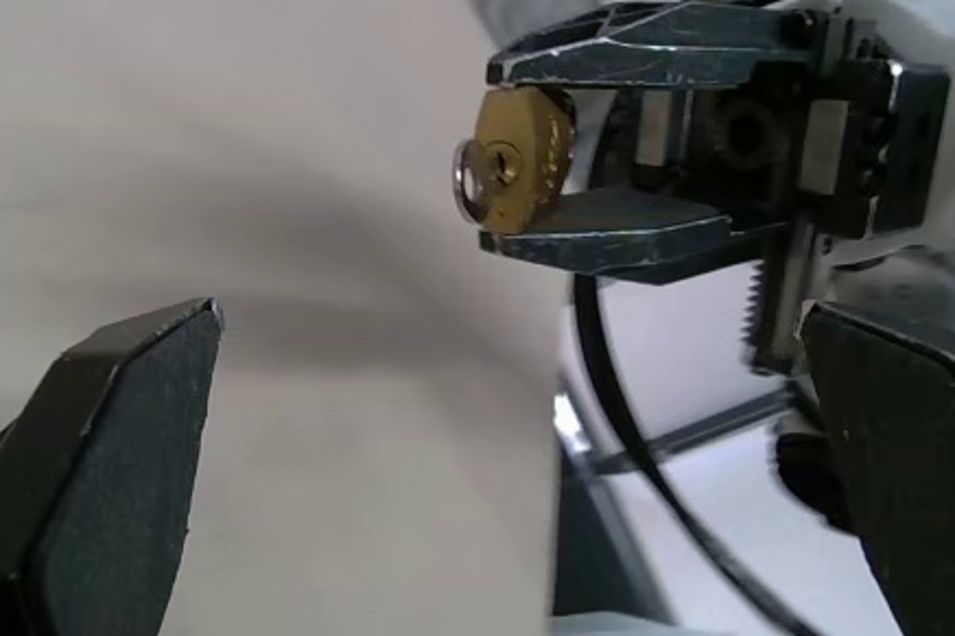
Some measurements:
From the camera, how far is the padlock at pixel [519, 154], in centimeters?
13.7 cm
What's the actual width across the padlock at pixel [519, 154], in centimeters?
1.7 cm
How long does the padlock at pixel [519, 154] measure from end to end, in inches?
1.0 in
